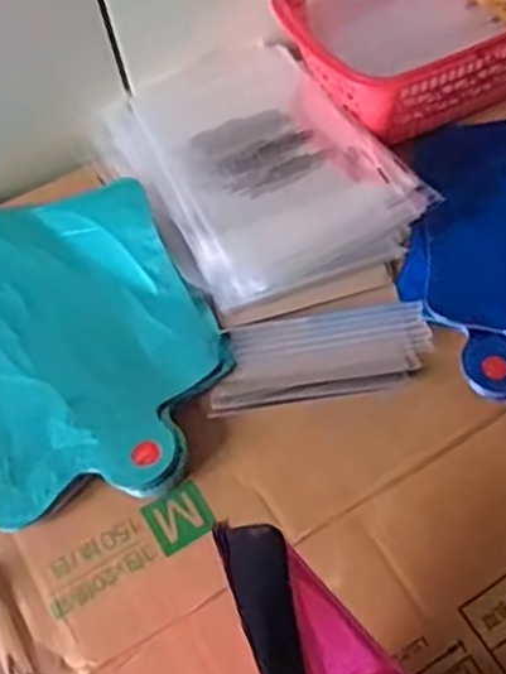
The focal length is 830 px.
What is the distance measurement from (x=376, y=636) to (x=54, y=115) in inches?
19.72

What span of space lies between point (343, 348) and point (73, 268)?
18.9 cm

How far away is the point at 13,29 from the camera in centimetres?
69.6

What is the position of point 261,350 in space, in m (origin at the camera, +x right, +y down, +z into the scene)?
(0.007, 0.009, 0.520)

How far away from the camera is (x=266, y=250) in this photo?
1.744ft

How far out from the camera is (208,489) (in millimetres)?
487

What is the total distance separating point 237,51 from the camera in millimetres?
666

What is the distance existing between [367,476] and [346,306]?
0.121 metres

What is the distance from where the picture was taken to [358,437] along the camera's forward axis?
0.476m

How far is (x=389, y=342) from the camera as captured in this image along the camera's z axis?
0.510m

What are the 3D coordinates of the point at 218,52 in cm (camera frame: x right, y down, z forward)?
(-2.5, -22.5, 66.9)

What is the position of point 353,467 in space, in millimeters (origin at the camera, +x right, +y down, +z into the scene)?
(59, 75, 469)

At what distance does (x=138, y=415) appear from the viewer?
19.40 inches

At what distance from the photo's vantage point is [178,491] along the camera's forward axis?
47.7cm

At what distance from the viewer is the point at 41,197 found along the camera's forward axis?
0.611 metres
